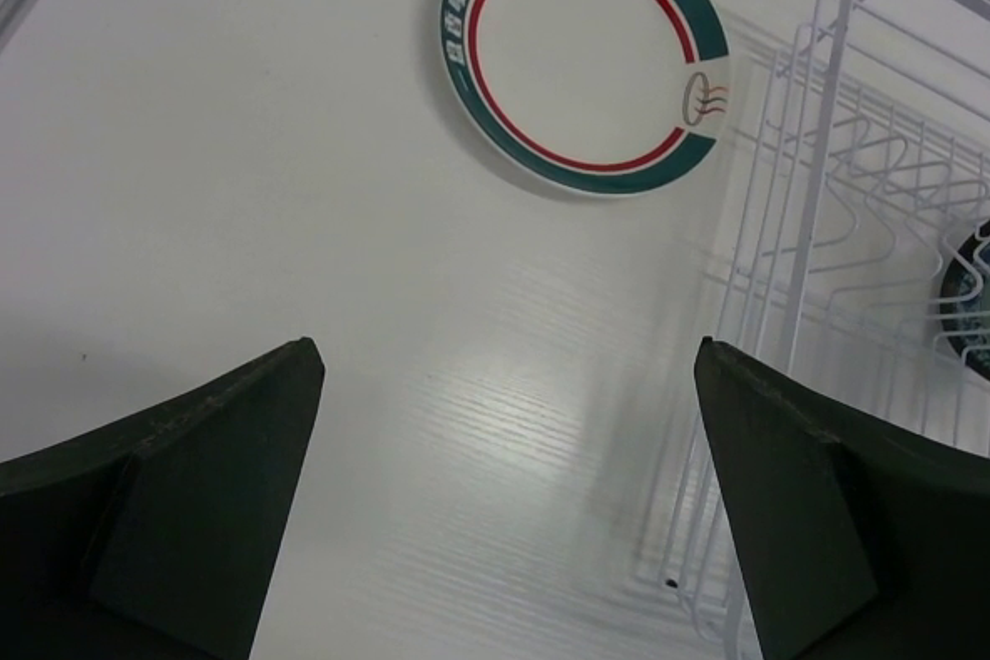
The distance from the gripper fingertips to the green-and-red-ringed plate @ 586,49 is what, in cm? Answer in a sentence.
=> Measured at the fingertips, my distance to the green-and-red-ringed plate @ 586,49 is 32.4 centimeters.
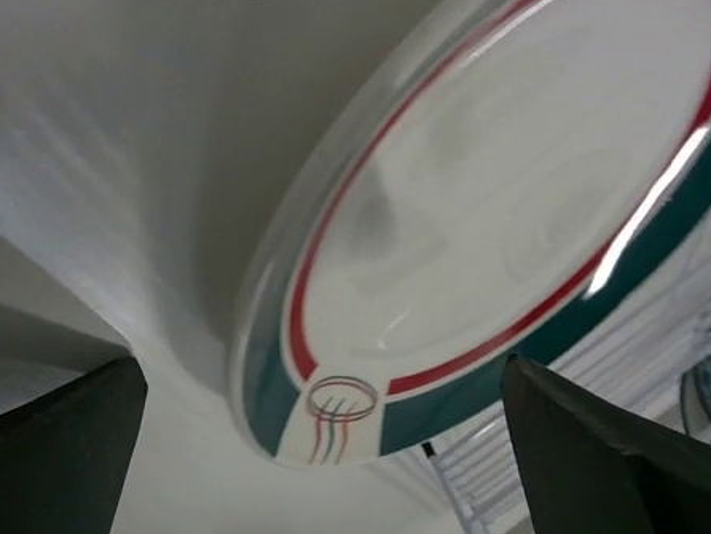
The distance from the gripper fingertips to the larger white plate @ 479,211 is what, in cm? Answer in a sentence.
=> Measured at the fingertips, my distance to the larger white plate @ 479,211 is 6.9 centimeters.
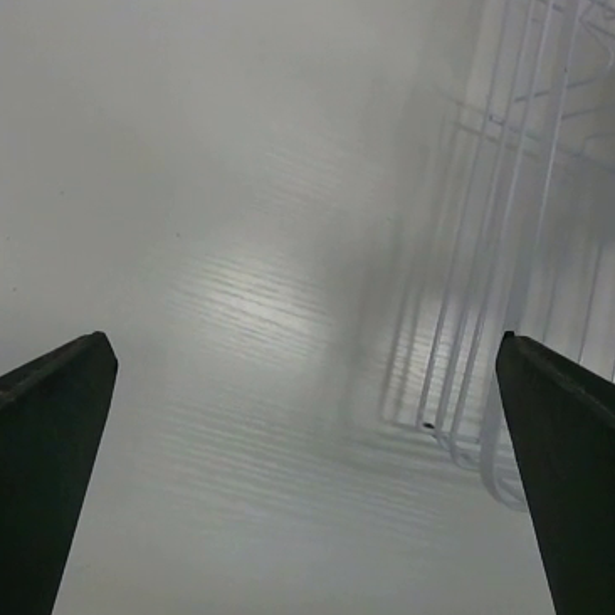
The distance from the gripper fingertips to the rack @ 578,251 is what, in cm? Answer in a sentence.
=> Measured at the fingertips, my distance to the rack @ 578,251 is 35.0 centimeters.
